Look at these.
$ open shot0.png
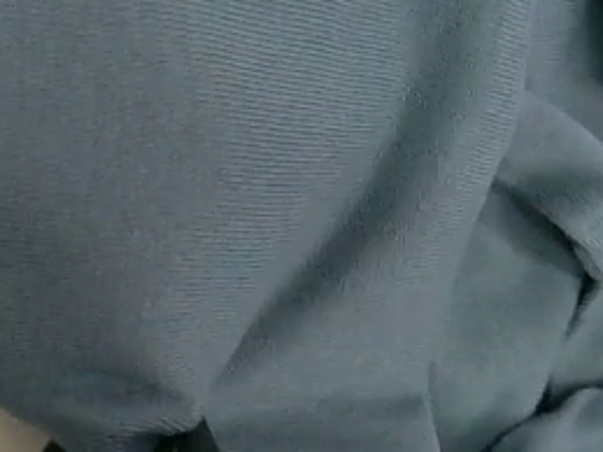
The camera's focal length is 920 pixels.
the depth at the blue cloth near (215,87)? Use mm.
123 millimeters.
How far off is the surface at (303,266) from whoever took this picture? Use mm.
137 millimeters.
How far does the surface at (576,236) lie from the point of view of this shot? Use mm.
163 millimeters.
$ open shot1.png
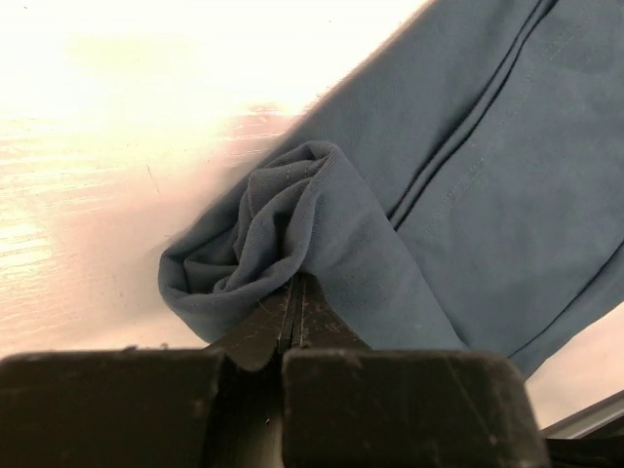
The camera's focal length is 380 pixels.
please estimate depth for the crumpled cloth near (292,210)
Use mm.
131 millimeters.
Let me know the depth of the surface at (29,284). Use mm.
125 millimeters.
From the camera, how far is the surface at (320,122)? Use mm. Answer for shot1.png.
141 millimeters.
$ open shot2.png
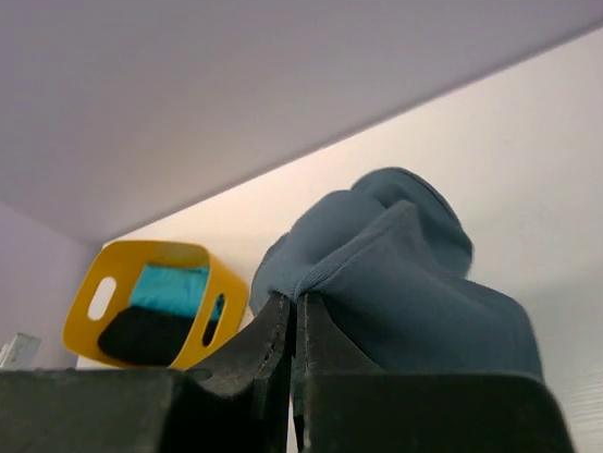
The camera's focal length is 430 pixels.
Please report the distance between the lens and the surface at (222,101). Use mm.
725 millimeters.
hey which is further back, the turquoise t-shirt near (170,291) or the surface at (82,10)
The turquoise t-shirt near (170,291).
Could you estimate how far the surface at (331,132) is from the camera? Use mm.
791 millimeters.
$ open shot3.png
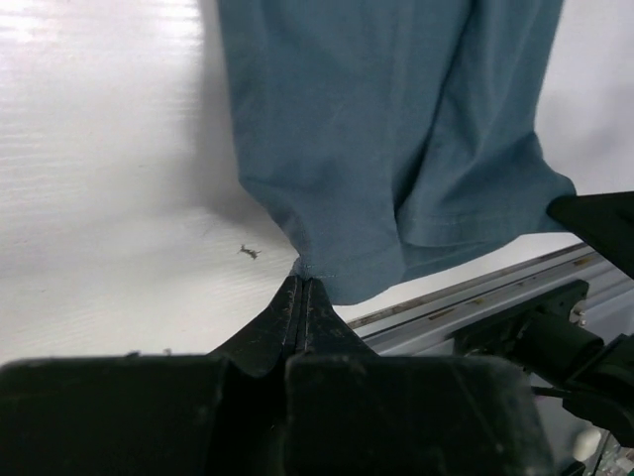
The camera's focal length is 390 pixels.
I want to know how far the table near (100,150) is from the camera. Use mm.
169 millimeters.
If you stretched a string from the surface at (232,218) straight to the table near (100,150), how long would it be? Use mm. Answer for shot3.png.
70 millimeters.
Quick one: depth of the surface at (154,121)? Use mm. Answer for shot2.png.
751 millimeters.
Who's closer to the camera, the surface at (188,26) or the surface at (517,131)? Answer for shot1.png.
The surface at (188,26).
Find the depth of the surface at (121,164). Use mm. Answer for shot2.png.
832 millimeters.
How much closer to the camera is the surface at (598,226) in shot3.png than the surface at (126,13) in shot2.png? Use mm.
365 millimeters.
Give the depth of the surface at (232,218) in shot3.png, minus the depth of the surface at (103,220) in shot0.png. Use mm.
91 millimeters.
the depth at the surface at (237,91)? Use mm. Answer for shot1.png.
126 millimeters.
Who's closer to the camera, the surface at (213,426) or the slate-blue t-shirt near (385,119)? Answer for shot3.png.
The surface at (213,426).
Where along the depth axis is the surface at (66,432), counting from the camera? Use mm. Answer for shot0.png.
119 millimeters.
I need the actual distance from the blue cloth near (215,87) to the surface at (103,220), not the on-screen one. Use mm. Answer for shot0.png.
23 millimeters.
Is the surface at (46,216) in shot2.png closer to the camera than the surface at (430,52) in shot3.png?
No.
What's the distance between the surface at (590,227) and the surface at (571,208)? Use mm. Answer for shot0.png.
5 millimeters.
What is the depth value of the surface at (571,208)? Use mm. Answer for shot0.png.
162 millimeters.
